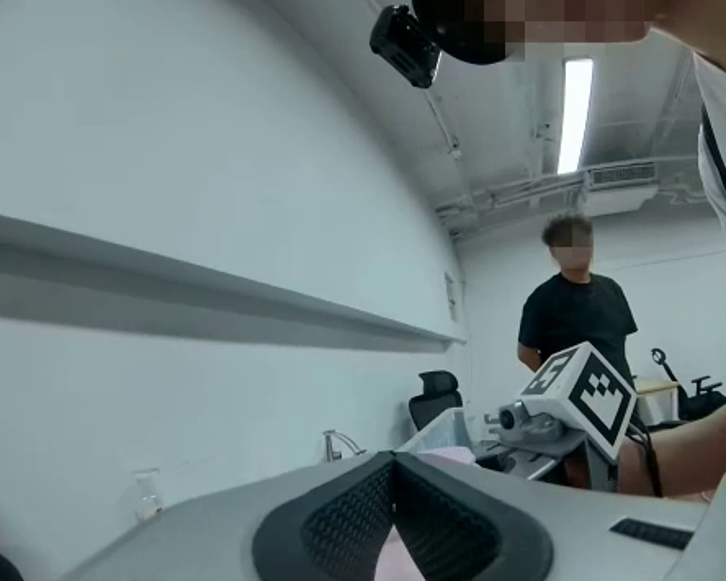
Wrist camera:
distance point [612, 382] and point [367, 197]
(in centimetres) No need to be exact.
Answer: That's roughly 145 centimetres.
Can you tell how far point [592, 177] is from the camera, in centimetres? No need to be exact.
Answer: It's about 201 centimetres away.
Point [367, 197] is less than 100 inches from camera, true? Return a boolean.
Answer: True
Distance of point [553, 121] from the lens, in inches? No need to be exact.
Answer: Roughly 73 inches from the viewpoint.
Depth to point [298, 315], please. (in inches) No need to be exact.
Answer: Approximately 40 inches.
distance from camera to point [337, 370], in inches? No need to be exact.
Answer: About 44 inches from the camera.
